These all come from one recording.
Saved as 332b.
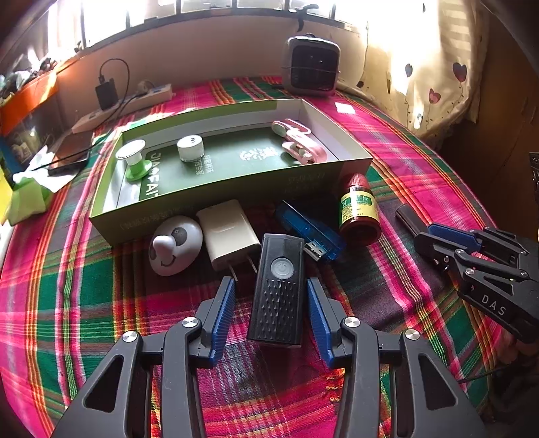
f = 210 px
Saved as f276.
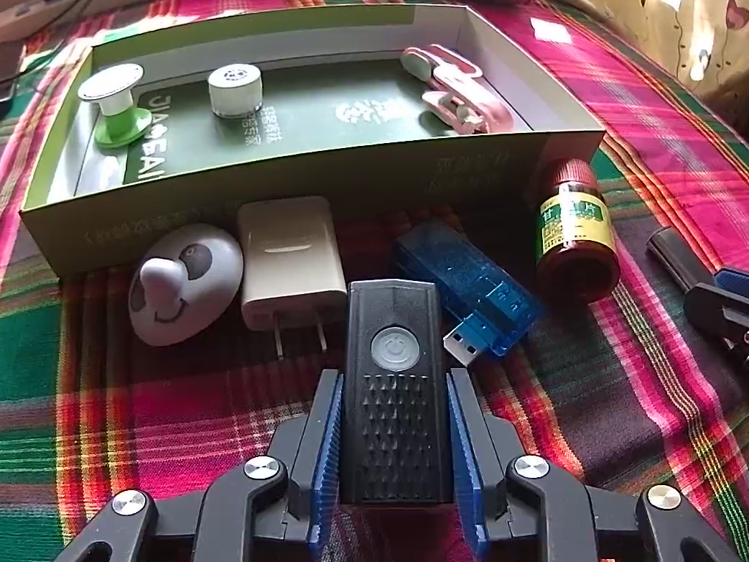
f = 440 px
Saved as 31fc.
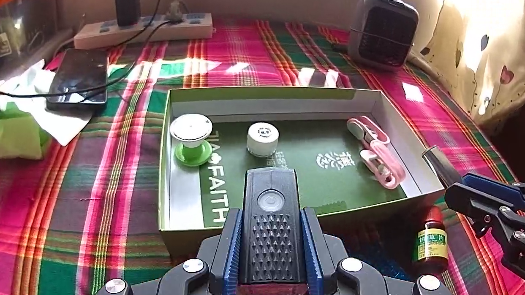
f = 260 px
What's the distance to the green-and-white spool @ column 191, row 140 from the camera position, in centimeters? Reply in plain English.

The camera sees the green-and-white spool @ column 191, row 140 at a depth of 19 cm.

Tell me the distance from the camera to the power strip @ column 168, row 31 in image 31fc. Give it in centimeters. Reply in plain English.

The depth of the power strip @ column 168, row 31 in image 31fc is 38 cm.

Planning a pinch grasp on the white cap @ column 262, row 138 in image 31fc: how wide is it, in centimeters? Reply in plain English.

The true width of the white cap @ column 262, row 138 in image 31fc is 3 cm.

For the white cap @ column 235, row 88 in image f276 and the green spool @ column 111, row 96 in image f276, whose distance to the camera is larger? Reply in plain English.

Of the white cap @ column 235, row 88 in image f276 and the green spool @ column 111, row 96 in image f276, the one with the larger depth is the white cap.

